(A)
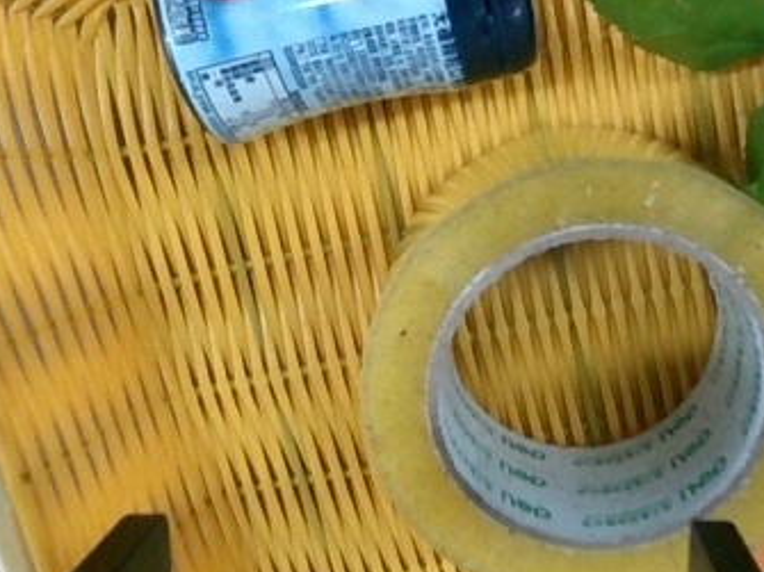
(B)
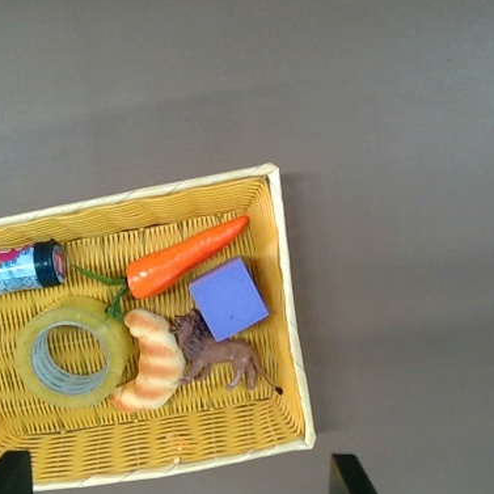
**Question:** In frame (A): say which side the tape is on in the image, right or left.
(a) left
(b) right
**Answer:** (b)

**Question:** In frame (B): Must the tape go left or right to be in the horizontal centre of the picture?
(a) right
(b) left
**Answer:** (a)

